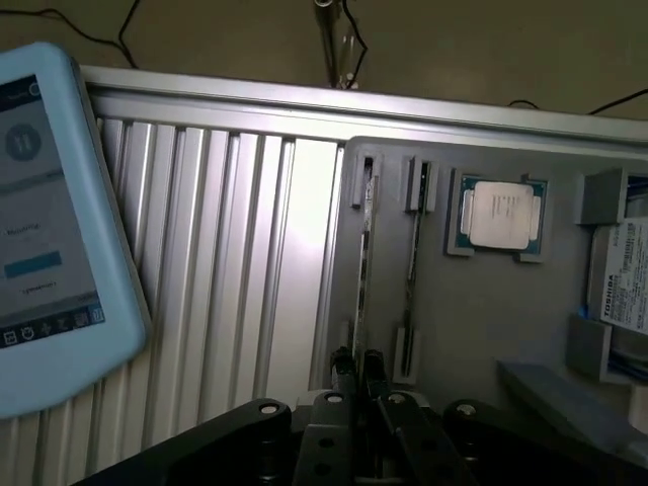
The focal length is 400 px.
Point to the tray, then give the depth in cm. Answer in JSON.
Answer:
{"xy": [456, 305], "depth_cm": 27.0}

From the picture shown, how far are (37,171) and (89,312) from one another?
0.10m

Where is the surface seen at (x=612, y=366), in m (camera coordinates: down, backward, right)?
(0.071, -0.235, 0.172)

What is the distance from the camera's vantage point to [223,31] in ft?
3.73

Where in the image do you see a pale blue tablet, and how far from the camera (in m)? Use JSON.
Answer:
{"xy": [51, 222], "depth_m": 0.253}

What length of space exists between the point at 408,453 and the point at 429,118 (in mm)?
243

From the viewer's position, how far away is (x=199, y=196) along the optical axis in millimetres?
287

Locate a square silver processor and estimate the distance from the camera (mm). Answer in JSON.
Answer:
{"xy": [499, 216], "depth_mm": 255}

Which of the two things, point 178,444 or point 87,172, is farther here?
point 87,172

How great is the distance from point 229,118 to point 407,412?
0.793 feet

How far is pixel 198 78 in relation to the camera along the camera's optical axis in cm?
28.2

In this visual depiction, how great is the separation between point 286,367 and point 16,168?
8.69 inches

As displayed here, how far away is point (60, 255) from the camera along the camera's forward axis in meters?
0.25

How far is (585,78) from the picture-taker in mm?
1104

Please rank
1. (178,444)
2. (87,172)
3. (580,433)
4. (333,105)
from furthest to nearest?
(333,105)
(87,172)
(580,433)
(178,444)

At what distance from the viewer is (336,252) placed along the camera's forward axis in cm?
27.5

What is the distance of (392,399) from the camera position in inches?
4.35

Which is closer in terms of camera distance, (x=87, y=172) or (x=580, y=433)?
(x=580, y=433)

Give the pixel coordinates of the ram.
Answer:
(362, 267)

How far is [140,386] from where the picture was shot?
29.1 centimetres

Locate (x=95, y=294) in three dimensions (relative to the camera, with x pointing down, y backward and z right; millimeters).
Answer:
(30, -254, -146)
